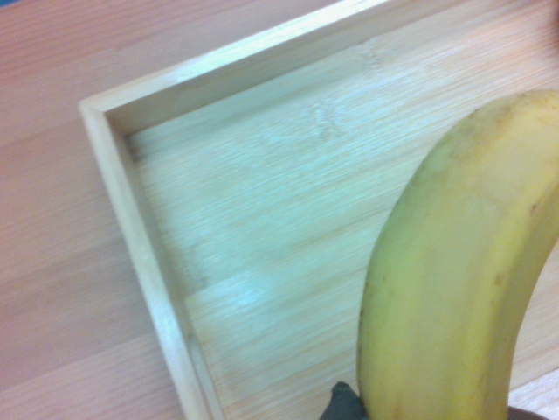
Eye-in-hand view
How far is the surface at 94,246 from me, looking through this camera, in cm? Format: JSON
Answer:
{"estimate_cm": 22.4}
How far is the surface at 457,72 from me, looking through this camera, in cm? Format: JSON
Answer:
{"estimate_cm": 23.5}
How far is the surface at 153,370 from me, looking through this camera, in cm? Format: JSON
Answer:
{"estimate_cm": 21.4}
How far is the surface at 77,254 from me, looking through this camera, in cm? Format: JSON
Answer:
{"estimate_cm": 22.3}
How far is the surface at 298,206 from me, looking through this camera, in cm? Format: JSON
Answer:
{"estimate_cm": 22.3}
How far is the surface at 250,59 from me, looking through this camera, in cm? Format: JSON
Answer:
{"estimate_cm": 21.5}
